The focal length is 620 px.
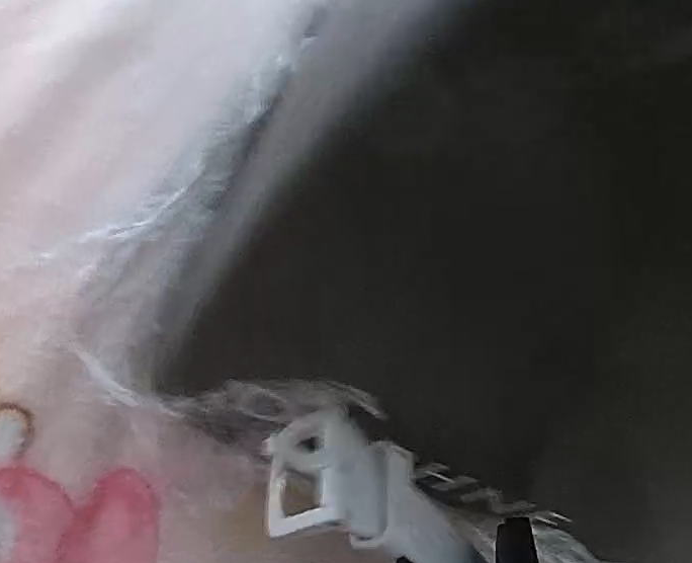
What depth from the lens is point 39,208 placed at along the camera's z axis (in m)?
0.096

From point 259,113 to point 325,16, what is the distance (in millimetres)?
34

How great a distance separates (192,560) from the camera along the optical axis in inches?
3.57

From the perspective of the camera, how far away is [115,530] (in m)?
0.087

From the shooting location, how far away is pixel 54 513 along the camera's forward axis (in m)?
0.082

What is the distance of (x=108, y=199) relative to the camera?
0.102 m

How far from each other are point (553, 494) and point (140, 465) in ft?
0.241

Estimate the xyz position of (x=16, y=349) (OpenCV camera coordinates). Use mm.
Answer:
(-52, 8, 87)

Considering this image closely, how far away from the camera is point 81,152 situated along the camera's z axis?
0.334ft

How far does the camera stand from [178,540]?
0.091 meters

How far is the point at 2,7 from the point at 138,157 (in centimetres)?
4.6

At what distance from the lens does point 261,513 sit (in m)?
0.099

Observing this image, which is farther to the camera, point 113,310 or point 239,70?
point 239,70

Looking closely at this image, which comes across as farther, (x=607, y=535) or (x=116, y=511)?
(x=607, y=535)

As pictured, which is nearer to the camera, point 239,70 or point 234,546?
point 234,546

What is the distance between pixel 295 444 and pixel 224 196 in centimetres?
4.5

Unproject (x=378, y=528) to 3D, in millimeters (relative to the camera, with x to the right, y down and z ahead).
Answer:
(4, 39, 93)

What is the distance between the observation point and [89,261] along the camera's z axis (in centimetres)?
9.7

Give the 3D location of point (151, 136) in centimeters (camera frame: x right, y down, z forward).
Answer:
(-3.6, -2.7, 10.9)
